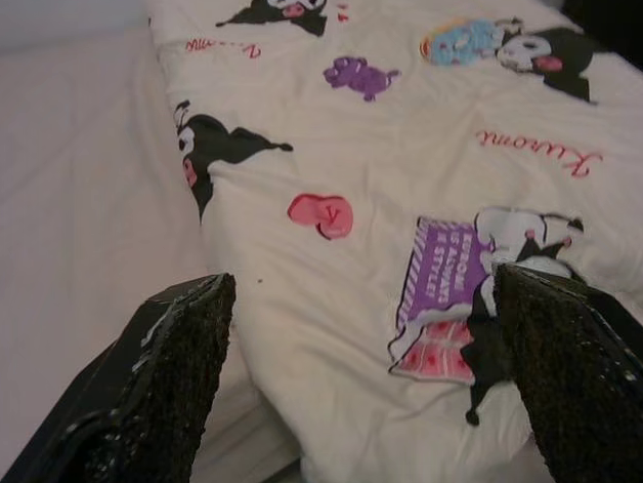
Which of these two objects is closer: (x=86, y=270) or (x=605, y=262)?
(x=605, y=262)

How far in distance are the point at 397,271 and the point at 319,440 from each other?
170 millimetres

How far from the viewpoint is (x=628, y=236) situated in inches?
17.22

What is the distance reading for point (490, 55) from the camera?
0.670 m

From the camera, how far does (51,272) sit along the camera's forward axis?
54.4 centimetres

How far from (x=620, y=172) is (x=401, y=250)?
0.293 metres

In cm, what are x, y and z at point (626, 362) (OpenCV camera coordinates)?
(4.5, 1.8, 6.2)

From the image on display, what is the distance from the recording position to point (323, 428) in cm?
35.0

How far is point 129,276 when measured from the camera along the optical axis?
526mm

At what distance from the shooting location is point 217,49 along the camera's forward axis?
28.48 inches

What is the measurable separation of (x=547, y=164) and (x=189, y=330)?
53.2cm

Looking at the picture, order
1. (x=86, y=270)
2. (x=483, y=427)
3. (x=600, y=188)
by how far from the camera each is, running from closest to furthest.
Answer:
(x=483, y=427), (x=600, y=188), (x=86, y=270)

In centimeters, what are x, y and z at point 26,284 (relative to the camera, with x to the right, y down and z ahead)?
(-37.6, 5.5, 53.6)

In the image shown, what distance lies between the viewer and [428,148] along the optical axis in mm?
539

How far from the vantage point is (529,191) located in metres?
0.478

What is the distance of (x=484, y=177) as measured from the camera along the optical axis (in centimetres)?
49.6

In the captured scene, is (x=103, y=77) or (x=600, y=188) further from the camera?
(x=103, y=77)

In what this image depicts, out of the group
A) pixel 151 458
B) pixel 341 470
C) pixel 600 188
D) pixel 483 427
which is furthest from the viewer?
pixel 600 188

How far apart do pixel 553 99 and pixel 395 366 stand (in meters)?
0.454

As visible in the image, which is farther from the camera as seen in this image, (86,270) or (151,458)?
(86,270)

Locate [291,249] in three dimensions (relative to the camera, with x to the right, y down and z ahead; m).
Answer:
(-0.031, 0.009, 0.434)

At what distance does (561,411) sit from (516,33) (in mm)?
783

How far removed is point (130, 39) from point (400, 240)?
79.3 cm
